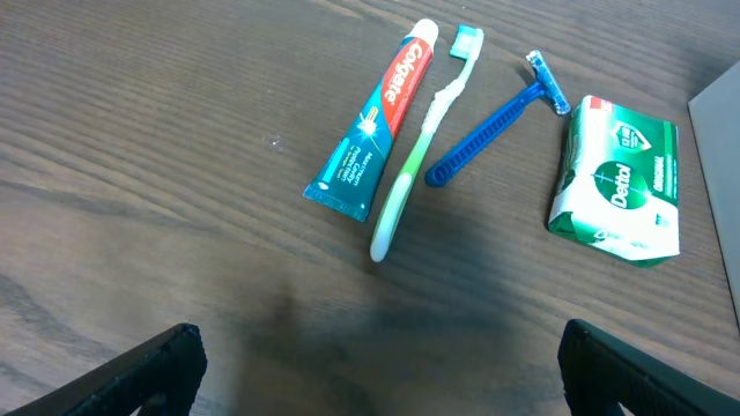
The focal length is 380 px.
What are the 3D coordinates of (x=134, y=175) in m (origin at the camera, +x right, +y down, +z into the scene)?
(-0.125, -0.018, 0.195)

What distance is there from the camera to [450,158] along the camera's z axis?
0.210m

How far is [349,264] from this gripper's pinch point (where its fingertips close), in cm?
9.0

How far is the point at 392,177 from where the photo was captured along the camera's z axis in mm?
209

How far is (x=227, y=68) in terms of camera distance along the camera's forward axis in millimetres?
234

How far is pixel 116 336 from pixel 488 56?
0.888ft

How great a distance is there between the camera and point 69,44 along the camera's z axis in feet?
0.759

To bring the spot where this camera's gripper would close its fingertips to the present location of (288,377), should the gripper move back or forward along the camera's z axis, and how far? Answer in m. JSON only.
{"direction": "forward", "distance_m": 0.065}

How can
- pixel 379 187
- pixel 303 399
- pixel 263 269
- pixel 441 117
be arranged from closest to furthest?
pixel 303 399
pixel 263 269
pixel 379 187
pixel 441 117

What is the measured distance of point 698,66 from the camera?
27.8 cm

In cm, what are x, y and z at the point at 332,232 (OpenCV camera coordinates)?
(-2.0, 1.2, 19.2)

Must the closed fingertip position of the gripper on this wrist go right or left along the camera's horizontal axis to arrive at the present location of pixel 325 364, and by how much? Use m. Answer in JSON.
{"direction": "left", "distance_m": 0.020}

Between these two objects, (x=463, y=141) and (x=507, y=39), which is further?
(x=507, y=39)

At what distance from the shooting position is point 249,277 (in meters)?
0.177

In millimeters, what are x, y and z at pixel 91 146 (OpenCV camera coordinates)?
(-152, -34, 201)

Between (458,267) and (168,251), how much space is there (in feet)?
0.466

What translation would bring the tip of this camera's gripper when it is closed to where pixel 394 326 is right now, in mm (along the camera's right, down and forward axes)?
(11, 21, 79)

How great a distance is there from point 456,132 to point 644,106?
13.9 centimetres

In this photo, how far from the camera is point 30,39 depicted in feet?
0.754

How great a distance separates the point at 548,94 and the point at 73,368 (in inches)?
11.29

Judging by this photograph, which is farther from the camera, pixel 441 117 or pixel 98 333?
pixel 441 117

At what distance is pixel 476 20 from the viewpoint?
0.278 metres

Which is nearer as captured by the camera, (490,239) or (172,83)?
(490,239)

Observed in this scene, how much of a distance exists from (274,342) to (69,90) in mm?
191

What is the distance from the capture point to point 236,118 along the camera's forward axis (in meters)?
0.217

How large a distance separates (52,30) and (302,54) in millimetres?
157

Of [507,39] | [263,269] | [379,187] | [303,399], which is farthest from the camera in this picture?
[507,39]
